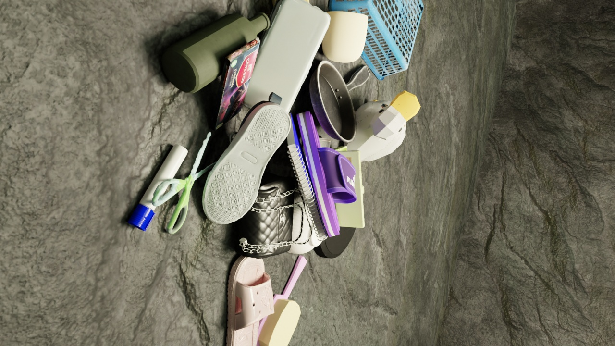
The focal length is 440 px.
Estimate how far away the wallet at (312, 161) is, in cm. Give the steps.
Edges: (308, 134), (325, 196)
True size parallel to the image plane: about 14.7 cm
Size in pixels = sqrt((325 - 308)^2 + (196 - 134)^2) = 64 px
Distance = focal length * true size / size in pixels = 440 * 14.7 / 64 = 101.1 cm
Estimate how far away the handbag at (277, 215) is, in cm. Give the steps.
Edges: (270, 178), (269, 256)
True size parallel to the image plane: about 14.7 cm
Size in pixels = sqrt((270 - 269)^2 + (256 - 178)^2) = 78 px
Distance = focal length * true size / size in pixels = 440 * 14.7 / 78 = 82.9 cm
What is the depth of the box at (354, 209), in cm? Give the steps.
Edges: (348, 151), (350, 227)
True size parallel to the image plane: about 18.4 cm
Size in pixels = sqrt((350 - 348)^2 + (227 - 151)^2) = 76 px
Distance = focal length * true size / size in pixels = 440 * 18.4 / 76 = 106.5 cm
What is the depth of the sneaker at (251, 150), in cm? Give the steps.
Edges: (277, 94), (214, 222)
True size parallel to the image plane: about 24.0 cm
Size in pixels = sqrt((277 - 214)^2 + (222 - 94)^2) = 143 px
Distance = focal length * true size / size in pixels = 440 * 24.0 / 143 = 73.8 cm
